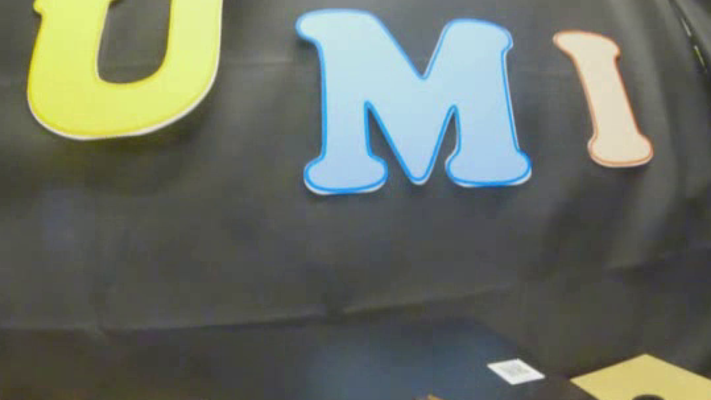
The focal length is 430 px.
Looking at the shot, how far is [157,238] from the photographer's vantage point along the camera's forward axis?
20.03 inches

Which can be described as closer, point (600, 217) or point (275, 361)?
point (275, 361)

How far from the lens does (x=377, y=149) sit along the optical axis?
1.954 ft

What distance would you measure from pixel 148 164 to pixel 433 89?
436mm

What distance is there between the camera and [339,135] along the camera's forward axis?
58.4 centimetres

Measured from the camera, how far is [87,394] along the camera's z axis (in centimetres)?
46.3

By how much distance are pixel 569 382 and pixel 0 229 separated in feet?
2.280

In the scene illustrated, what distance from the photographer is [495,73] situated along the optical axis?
66.0 cm

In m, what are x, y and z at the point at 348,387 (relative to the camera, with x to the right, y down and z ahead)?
(-0.002, 0.157, 0.284)

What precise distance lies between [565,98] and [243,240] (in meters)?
0.620

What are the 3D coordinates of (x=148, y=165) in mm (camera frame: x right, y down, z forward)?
(-273, -54, 511)

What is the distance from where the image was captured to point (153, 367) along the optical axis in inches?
12.19

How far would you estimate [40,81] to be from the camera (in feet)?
1.560

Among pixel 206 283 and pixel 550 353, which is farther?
pixel 550 353

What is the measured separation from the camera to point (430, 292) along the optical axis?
59.9 cm

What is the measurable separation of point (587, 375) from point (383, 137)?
581 mm

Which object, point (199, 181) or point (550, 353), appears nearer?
point (199, 181)

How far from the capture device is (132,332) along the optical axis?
491mm

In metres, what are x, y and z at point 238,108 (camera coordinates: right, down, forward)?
(-0.159, -0.144, 0.551)

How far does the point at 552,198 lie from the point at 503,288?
18.8 cm

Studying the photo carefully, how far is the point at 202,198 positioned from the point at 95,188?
0.499ft
